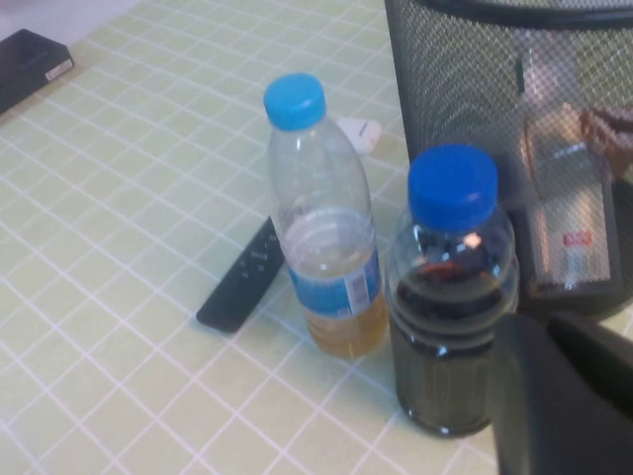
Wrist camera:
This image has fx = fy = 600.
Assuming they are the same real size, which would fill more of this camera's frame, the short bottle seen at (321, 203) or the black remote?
the short bottle

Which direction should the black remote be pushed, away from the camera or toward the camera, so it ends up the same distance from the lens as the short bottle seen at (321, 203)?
toward the camera

